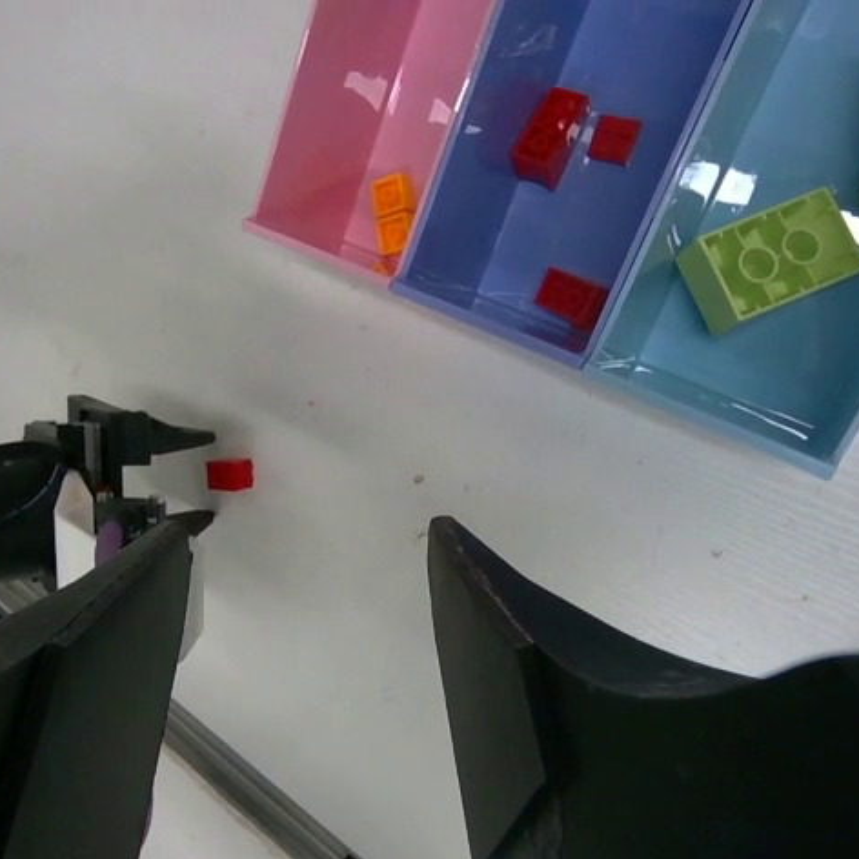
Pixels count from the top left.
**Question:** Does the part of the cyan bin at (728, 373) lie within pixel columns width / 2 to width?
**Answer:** yes

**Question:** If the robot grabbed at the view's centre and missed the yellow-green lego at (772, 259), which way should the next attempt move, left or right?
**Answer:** right

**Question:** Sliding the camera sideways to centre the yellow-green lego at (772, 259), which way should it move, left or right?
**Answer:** right

